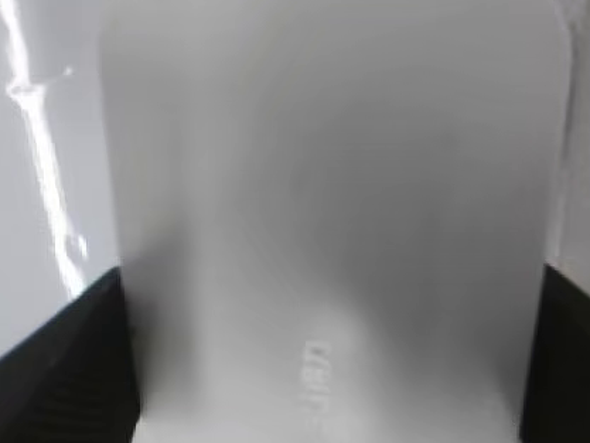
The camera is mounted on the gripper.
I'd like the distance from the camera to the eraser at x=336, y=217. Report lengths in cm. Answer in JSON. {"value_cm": 10.1}
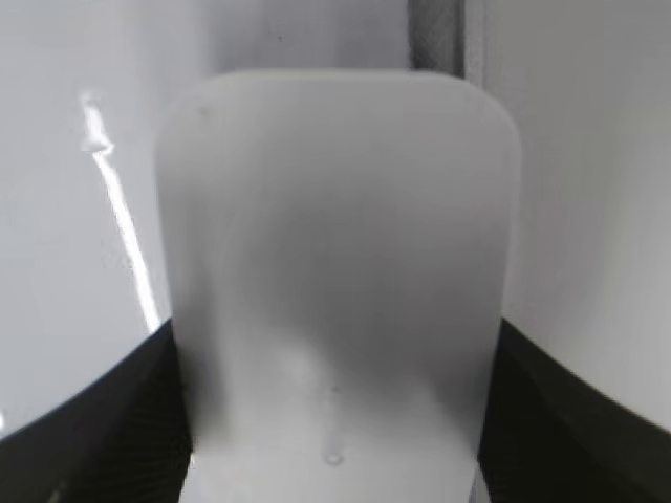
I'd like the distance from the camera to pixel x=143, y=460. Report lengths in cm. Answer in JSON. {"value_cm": 8.2}
